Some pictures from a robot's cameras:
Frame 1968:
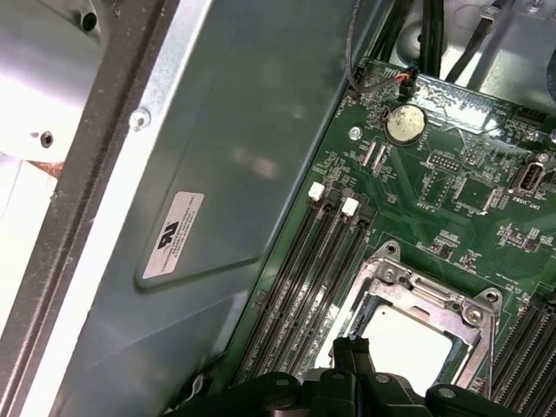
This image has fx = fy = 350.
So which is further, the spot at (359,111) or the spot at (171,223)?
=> the spot at (359,111)
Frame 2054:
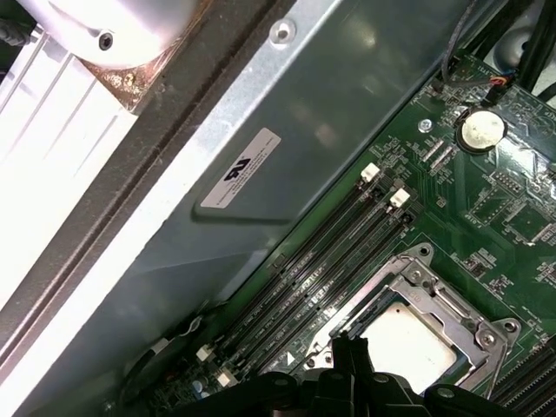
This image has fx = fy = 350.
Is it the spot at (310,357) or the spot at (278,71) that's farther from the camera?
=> the spot at (310,357)
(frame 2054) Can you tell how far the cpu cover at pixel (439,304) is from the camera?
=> approx. 0.180 m
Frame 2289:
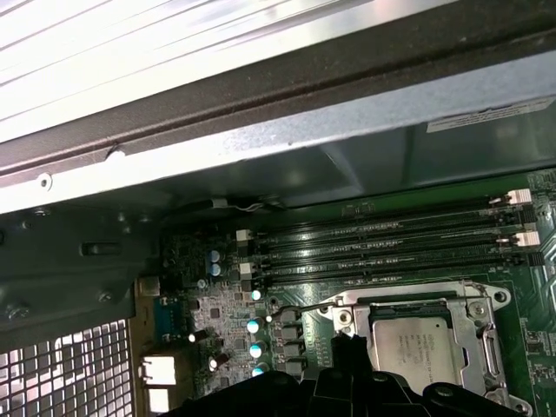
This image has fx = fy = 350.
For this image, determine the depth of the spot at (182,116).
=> approx. 0.071 m
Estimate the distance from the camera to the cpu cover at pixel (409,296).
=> approx. 0.190 m
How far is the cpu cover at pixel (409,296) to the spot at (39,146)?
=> approx. 0.180 m
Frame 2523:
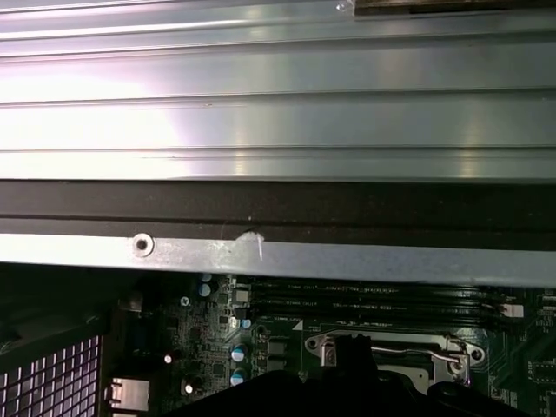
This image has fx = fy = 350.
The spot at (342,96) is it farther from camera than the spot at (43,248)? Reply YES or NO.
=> YES
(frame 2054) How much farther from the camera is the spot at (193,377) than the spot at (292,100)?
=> approx. 0.135 m
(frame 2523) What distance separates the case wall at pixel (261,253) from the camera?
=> approx. 0.068 m
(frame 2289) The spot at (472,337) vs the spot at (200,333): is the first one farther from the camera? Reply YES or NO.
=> NO
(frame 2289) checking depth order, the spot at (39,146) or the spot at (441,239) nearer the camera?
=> the spot at (39,146)
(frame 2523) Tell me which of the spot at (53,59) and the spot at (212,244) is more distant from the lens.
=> the spot at (53,59)
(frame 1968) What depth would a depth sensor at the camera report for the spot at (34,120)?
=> approx. 0.254 m
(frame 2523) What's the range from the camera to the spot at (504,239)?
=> approx. 0.062 m
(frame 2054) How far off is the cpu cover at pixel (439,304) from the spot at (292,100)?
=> approx. 0.141 m
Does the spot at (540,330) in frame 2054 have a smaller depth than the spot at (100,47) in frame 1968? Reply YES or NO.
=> YES
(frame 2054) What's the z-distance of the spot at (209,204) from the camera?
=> approx. 0.106 m
